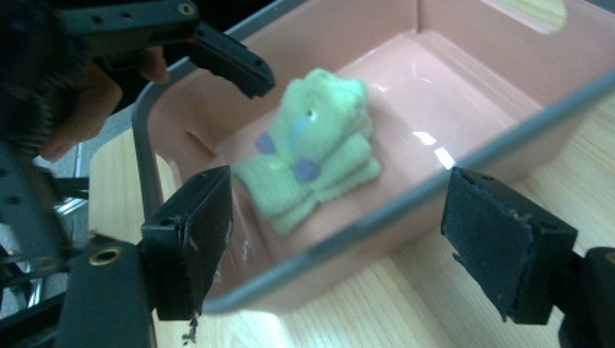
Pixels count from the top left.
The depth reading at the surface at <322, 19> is 10 inches.
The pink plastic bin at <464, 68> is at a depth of 10 inches.
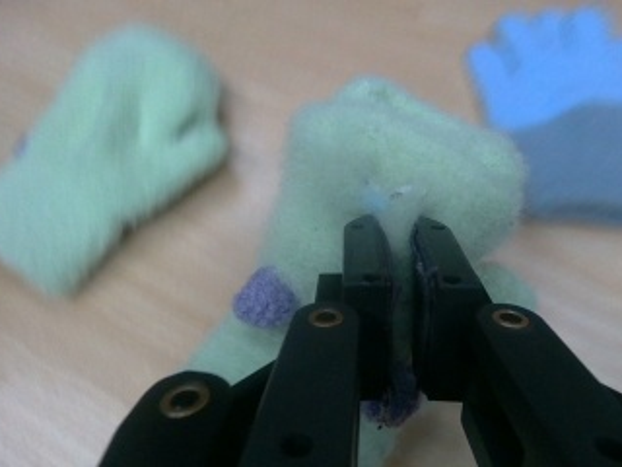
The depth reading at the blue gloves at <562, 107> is 7 inches.
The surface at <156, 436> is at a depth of 2 inches.
